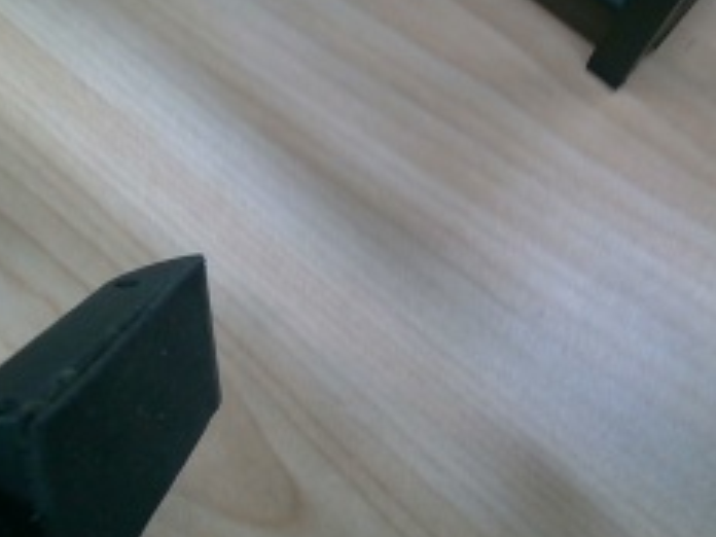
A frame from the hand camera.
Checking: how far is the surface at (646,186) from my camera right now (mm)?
151mm
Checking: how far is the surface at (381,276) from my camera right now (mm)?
137mm
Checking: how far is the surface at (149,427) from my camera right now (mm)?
78mm
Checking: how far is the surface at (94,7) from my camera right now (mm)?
154mm
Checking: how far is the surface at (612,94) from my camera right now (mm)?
160mm
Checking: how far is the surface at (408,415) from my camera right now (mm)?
128mm
